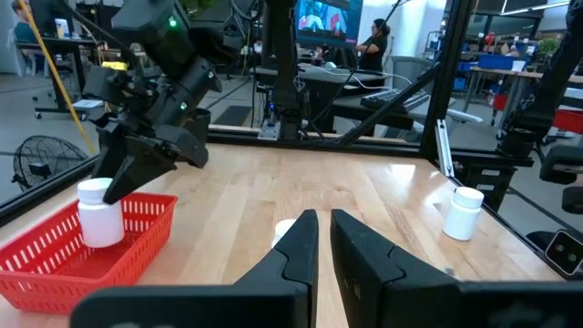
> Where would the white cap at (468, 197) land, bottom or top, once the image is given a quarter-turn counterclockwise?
Top.
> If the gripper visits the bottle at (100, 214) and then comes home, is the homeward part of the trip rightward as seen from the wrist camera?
Yes.
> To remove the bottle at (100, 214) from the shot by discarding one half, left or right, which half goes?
Left.
